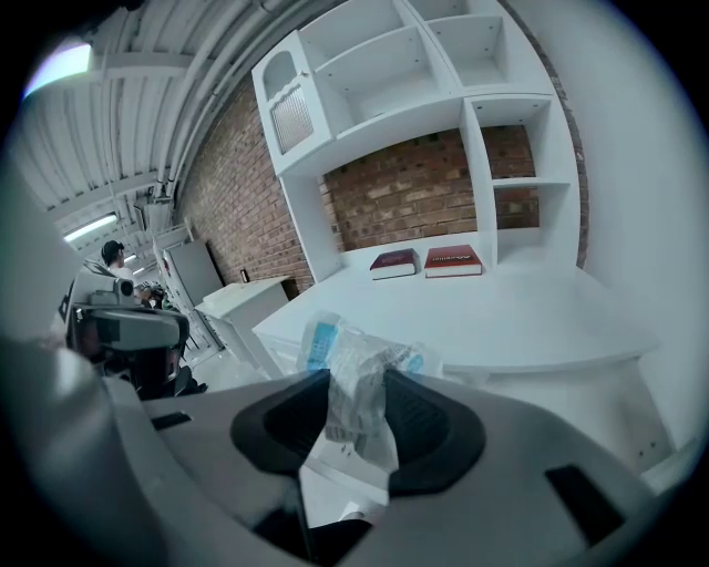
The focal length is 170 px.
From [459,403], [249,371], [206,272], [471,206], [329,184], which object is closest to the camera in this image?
[459,403]

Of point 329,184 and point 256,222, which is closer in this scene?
point 329,184

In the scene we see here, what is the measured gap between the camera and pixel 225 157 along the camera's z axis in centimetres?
106.4

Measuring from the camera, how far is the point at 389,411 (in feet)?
0.31

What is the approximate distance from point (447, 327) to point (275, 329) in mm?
458

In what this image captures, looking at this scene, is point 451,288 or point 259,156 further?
point 259,156

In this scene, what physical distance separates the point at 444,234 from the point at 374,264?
1.265ft

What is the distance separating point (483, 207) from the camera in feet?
1.42

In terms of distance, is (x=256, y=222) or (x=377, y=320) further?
(x=256, y=222)

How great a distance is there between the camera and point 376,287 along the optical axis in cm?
55.4

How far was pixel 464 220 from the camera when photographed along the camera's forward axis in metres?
0.65

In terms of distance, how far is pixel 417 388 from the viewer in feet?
0.25

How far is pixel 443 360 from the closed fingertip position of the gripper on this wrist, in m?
0.19

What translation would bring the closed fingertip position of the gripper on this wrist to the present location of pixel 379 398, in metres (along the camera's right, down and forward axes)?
(0.022, 0.021, -0.006)

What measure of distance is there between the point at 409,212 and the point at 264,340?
812 millimetres

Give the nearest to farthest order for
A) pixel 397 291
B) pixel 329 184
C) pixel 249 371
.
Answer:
pixel 397 291, pixel 329 184, pixel 249 371

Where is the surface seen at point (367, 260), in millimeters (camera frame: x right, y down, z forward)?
(54, -146, 871)

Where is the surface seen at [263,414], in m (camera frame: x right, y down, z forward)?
(-0.034, 0.046, 0.048)

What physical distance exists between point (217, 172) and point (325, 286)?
69.94 inches

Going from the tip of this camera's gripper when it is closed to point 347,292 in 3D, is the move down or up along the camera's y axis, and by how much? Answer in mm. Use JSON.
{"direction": "up", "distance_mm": 38}

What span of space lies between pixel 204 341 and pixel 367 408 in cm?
320.8

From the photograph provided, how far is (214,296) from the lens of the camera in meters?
1.26

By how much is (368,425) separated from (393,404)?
0.03 meters

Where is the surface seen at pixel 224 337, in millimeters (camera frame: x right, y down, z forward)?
(-1368, 502, 1427)

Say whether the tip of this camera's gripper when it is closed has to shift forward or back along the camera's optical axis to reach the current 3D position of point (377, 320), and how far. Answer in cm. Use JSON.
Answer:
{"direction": "forward", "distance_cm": 27.2}

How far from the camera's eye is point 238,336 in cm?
103.3

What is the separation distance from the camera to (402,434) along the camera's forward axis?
7.9 centimetres
